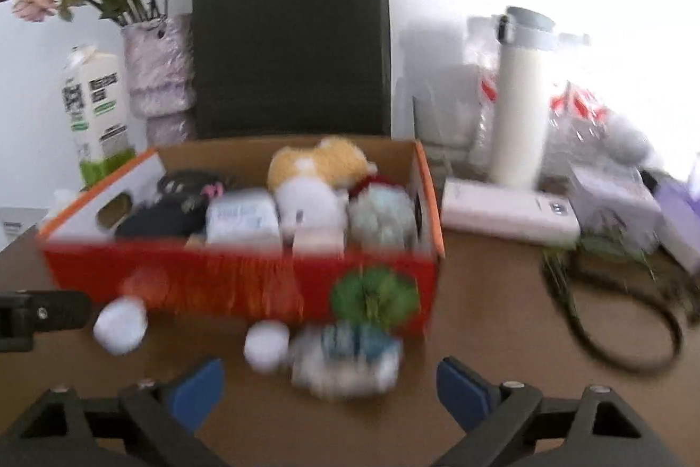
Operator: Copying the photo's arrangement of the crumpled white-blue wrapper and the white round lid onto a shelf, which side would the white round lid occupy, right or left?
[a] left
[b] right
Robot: [a] left
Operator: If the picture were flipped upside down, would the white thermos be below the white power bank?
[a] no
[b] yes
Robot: [b] yes
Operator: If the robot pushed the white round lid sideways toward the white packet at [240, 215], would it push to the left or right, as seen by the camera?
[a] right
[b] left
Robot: [a] right
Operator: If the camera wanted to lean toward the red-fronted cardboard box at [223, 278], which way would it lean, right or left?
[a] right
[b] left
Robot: [b] left
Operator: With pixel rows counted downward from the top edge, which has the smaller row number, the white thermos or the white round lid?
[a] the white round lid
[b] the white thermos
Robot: [b] the white thermos
